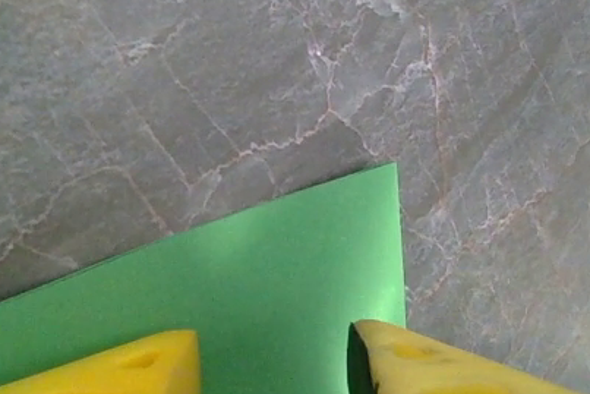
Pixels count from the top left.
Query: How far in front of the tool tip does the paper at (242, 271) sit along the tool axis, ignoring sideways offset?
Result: 11 mm.
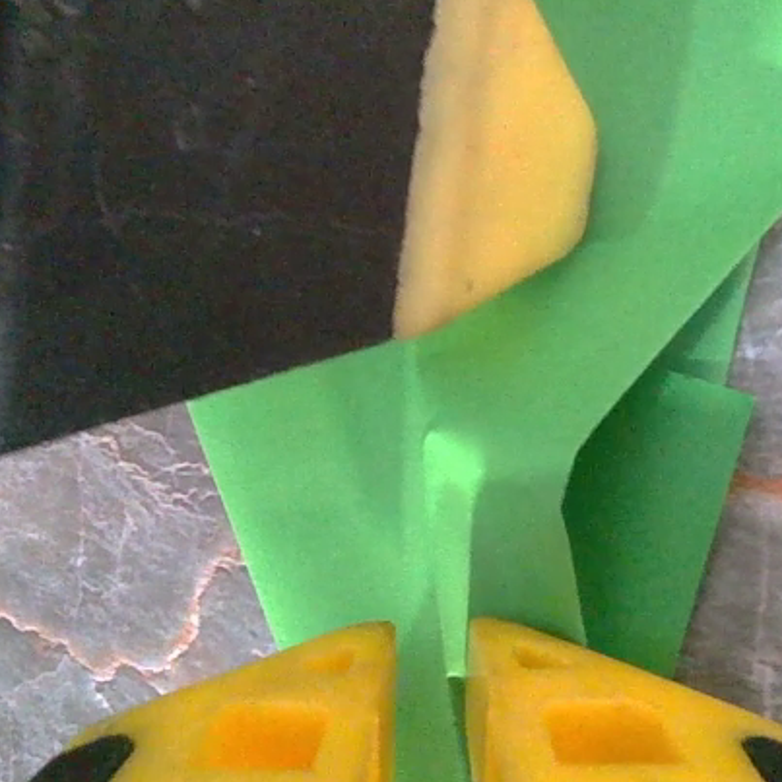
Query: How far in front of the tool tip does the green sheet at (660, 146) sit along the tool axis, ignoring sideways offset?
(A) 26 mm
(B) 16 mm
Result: (A) 26 mm
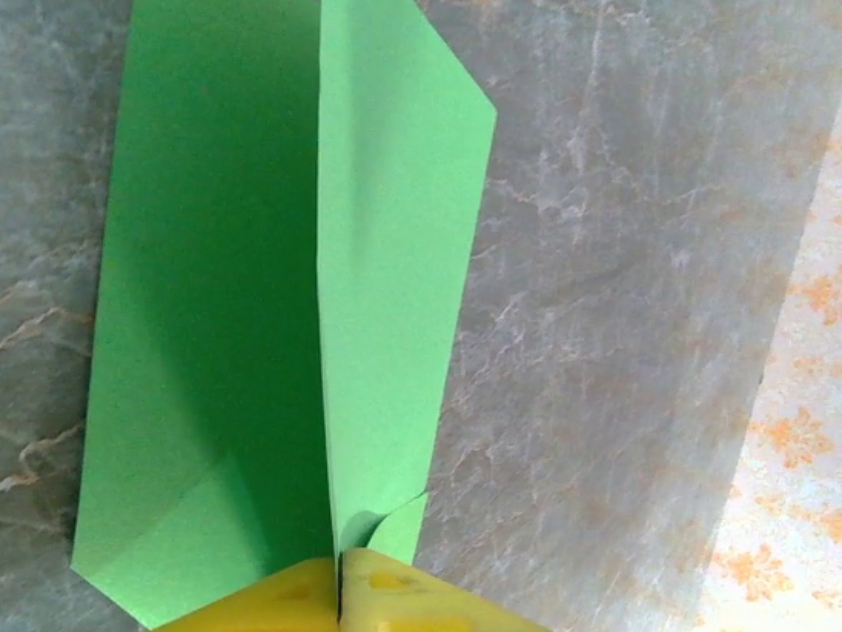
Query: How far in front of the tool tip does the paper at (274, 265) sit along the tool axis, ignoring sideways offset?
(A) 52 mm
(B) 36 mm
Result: (B) 36 mm
